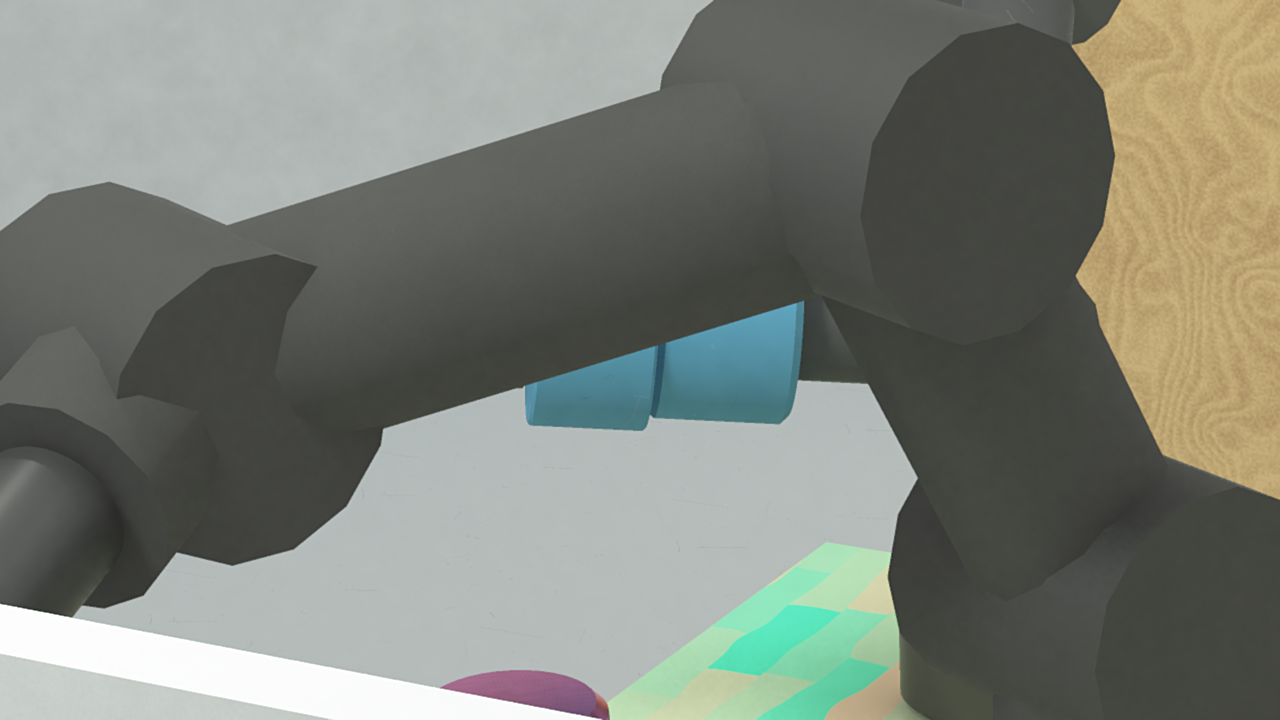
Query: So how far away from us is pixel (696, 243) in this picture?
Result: 114.7 cm
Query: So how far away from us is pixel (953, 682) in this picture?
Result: 164.0 cm
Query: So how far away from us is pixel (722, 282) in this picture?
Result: 115.4 cm
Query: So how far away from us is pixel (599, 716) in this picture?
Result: 137.7 cm
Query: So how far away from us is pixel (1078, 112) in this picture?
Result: 114.7 cm
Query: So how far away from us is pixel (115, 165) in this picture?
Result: 428.0 cm
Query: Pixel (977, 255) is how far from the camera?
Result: 113.8 cm
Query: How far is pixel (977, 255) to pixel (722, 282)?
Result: 7.2 cm
